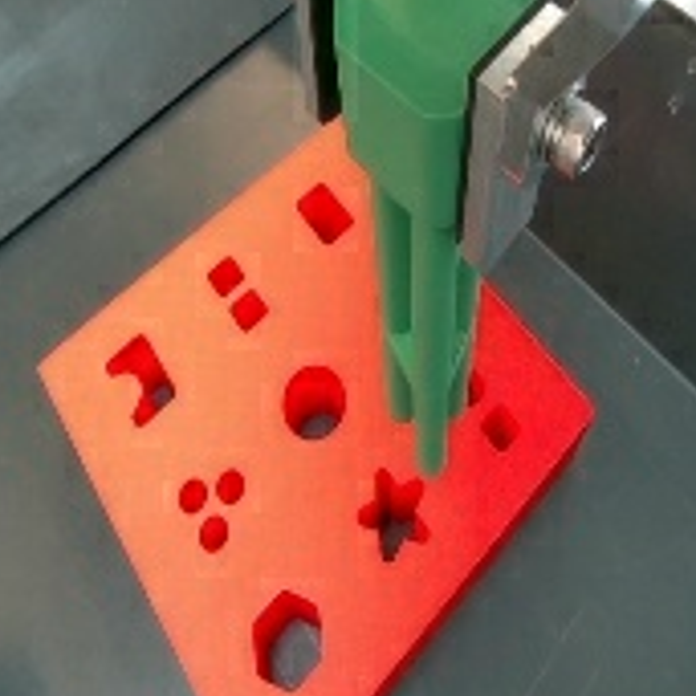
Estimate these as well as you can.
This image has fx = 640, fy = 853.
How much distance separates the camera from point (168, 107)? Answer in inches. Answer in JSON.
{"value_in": 20.4}
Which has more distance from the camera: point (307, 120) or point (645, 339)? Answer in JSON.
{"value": "point (307, 120)"}
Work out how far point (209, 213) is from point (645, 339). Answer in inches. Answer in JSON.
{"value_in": 12.5}
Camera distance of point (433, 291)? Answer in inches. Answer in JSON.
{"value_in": 6.2}
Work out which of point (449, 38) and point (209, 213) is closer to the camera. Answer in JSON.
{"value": "point (449, 38)"}
